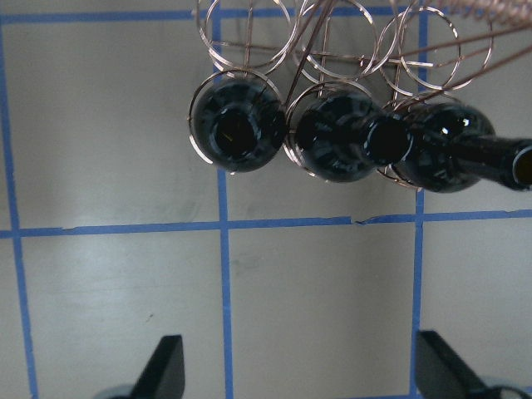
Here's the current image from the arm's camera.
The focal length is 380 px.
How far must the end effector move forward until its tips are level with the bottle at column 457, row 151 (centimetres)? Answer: Around 11.3 centimetres forward.
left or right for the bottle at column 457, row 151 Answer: Should be right.
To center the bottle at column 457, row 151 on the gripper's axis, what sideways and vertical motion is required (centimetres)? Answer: It's 11.9 centimetres right and 8.2 centimetres up in the gripper's frame.
